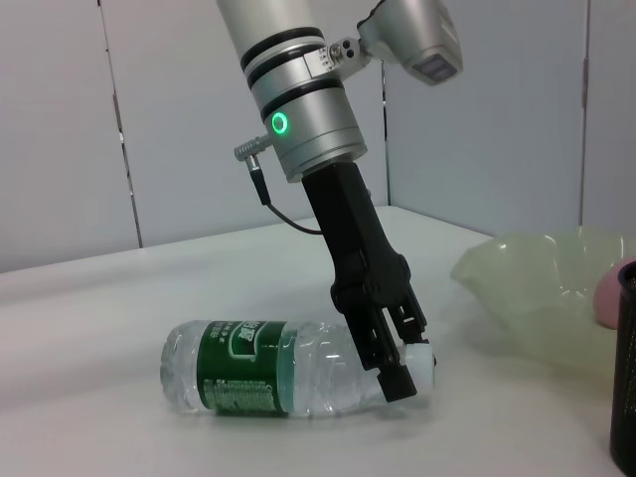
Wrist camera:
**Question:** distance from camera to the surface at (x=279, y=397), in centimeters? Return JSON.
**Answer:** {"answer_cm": 37.7}

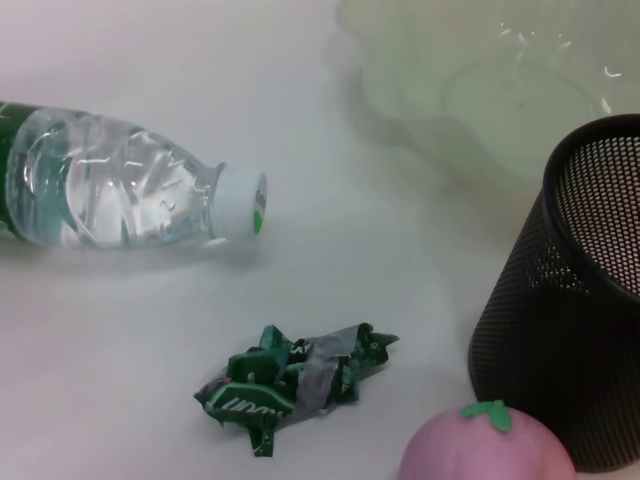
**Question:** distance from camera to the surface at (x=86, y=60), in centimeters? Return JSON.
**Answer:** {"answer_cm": 37.0}

